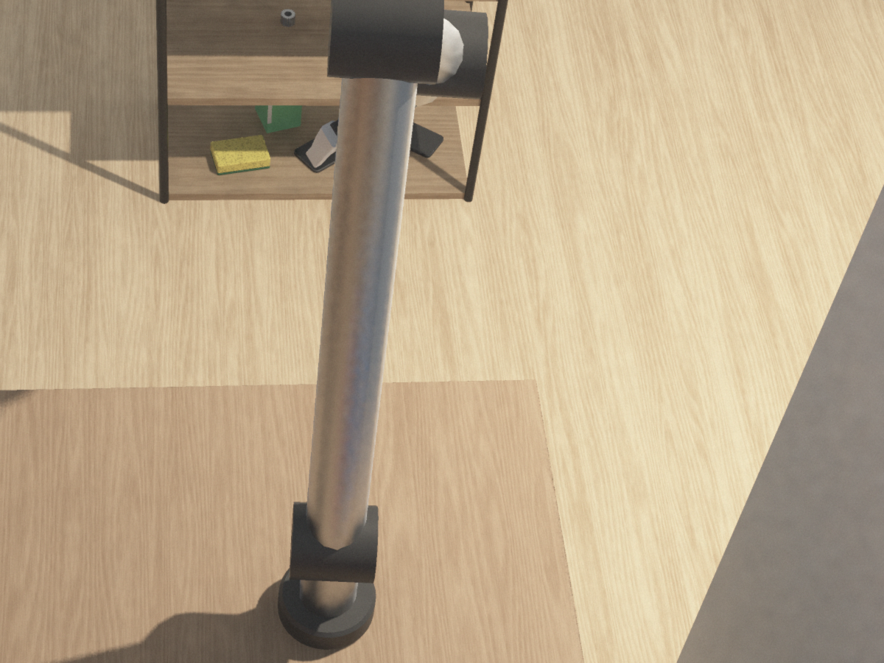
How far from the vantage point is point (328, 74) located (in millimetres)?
1486

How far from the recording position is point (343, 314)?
1.68m

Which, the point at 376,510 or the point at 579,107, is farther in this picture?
the point at 579,107

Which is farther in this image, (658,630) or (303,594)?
(658,630)

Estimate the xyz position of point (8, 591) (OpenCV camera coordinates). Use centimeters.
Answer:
(-48.1, 28.9, 202.0)

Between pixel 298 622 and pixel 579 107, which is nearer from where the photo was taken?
pixel 298 622

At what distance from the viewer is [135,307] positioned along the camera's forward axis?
3389mm

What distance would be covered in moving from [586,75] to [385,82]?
2472 mm

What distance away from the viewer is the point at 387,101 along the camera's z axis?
4.947 ft

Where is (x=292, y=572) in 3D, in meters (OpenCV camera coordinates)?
(-0.156, 0.252, 1.910)

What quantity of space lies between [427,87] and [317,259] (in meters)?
1.80

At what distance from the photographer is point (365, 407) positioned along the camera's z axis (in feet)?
5.78

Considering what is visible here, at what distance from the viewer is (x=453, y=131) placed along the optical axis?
3741mm

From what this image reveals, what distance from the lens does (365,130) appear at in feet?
5.01

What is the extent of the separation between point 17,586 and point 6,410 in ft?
0.80

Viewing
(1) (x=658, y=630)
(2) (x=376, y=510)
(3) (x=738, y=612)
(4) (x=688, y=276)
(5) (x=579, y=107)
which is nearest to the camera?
(2) (x=376, y=510)

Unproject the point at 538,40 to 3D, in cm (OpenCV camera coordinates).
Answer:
(20.9, -63.5, 396.9)

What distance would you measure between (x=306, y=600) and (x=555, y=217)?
5.813ft

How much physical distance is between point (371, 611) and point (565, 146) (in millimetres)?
1916

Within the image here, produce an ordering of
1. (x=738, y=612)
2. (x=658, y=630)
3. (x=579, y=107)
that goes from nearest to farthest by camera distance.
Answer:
(x=738, y=612) < (x=658, y=630) < (x=579, y=107)

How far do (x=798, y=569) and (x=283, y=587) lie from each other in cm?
73.6

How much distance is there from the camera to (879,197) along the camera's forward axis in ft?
6.86

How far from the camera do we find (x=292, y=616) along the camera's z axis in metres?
2.00
